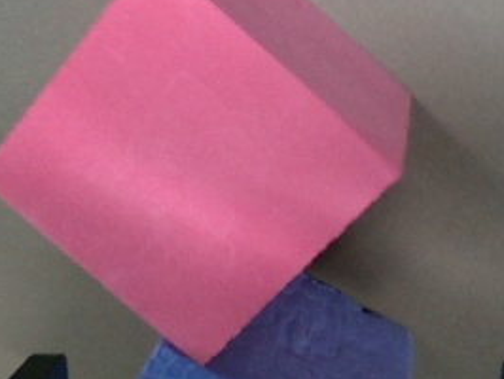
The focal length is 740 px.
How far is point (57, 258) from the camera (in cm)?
21.6
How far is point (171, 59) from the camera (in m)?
0.132
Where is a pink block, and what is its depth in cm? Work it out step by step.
Location: (215, 133)
Edge pixels: (86, 38), (326, 243)
Span in the image = √((326 − 86)² + (243 − 38)²) = 316 px
True span ≈ 5.8 cm
Distance = focal length × true span ÷ span in the image = 740 × 5.8 ÷ 316 = 13.6 cm
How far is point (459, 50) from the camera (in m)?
0.183
